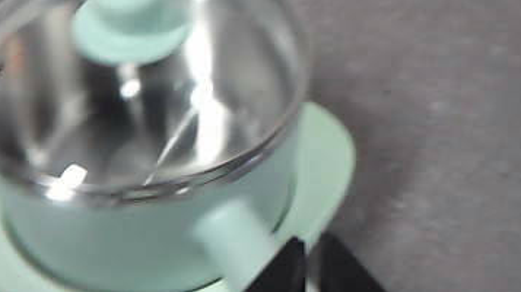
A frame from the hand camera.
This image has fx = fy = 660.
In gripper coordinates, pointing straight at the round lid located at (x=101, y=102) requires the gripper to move down.
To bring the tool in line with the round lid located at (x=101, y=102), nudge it left.
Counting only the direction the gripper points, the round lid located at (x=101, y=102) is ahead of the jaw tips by 8.1 in.
